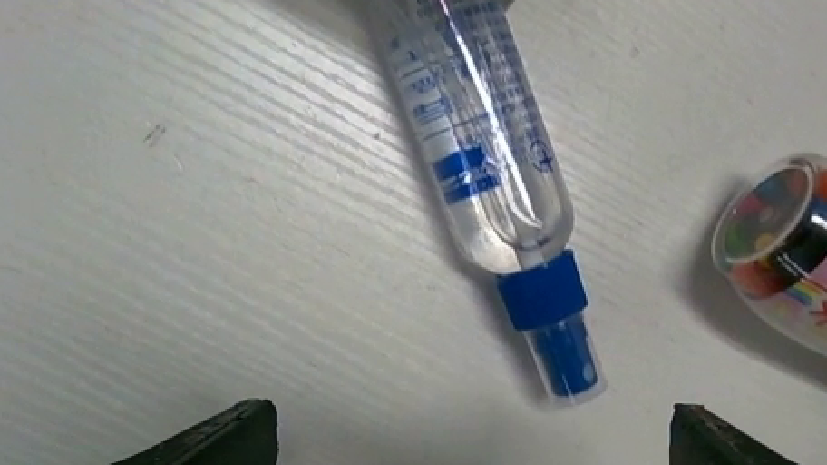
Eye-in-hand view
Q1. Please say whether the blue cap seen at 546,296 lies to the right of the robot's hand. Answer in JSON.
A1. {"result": true}

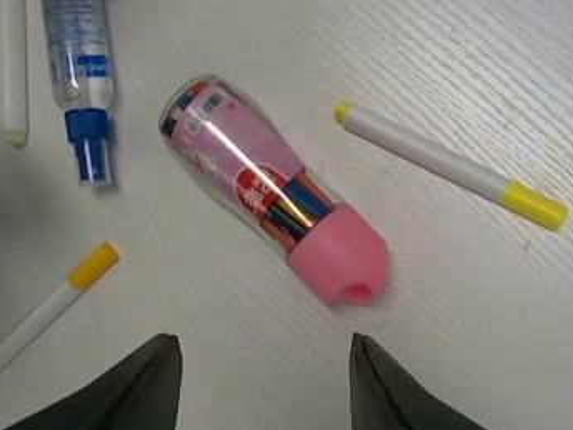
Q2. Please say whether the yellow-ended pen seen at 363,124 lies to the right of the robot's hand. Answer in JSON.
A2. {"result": true}

